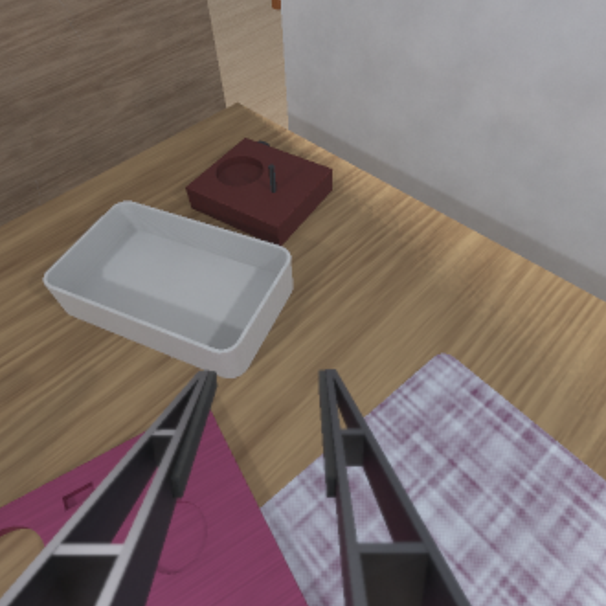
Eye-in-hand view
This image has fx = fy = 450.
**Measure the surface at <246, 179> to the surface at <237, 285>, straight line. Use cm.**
11.8

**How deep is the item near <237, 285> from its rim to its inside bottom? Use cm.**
3.2

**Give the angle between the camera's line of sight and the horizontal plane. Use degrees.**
53

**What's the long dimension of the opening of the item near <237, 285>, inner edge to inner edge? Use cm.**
15.9

